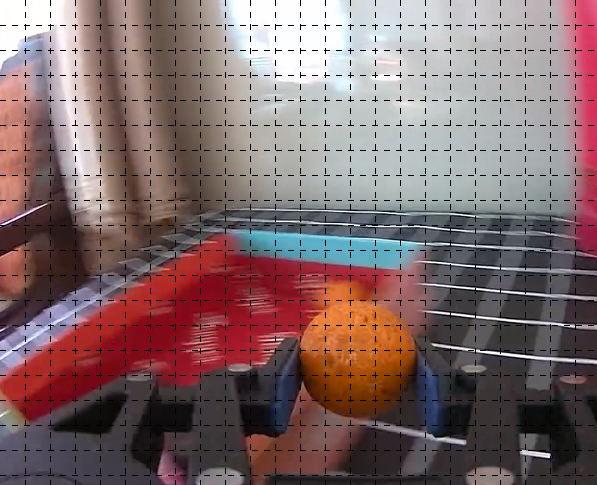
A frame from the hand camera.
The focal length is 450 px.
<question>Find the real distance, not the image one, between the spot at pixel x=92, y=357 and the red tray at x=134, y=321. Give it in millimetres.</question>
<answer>42 mm</answer>
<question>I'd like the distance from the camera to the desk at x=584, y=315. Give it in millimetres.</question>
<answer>265 mm</answer>
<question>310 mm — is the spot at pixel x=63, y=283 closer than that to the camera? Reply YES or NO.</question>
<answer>NO</answer>
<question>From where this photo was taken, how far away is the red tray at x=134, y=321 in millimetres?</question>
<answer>303 mm</answer>
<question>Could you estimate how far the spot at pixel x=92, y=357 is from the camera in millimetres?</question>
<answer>271 mm</answer>
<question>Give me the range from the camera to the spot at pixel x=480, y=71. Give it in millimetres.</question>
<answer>447 mm</answer>
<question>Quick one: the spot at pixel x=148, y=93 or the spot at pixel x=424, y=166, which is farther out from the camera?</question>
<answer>the spot at pixel x=148, y=93</answer>
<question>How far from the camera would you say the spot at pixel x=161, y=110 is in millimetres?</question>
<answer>656 mm</answer>
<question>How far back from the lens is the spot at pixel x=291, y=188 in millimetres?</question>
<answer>645 mm</answer>
